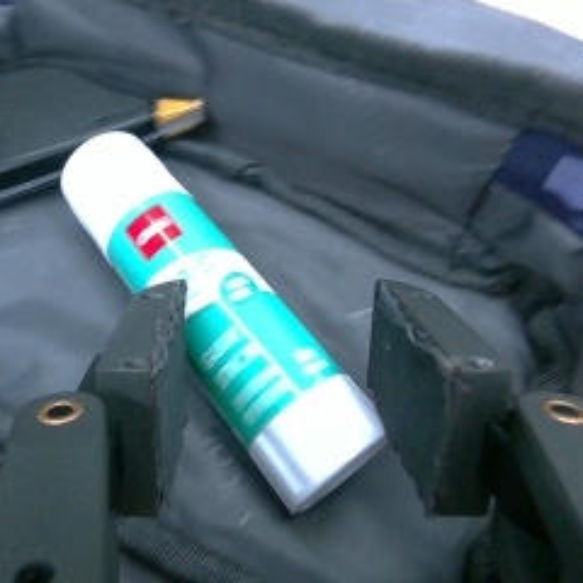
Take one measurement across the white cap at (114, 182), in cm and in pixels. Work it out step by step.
Real span: about 2.4 cm
Endpoints: (76, 213), (152, 153)
Span in pixels = sqrt((152 - 76)^2 + (213 - 153)^2) = 97 px
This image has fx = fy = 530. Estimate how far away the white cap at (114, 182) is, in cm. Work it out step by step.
Distance = focal length * real span / span in pixels = 530 * 2.4 / 97 = 13.1 cm
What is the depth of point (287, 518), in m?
0.10
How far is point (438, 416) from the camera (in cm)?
7.0
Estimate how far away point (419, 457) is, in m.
0.08
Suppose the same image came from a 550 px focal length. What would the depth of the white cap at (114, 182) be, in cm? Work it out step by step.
Distance = focal length * real span / span in pixels = 550 * 2.4 / 97 = 13.6 cm
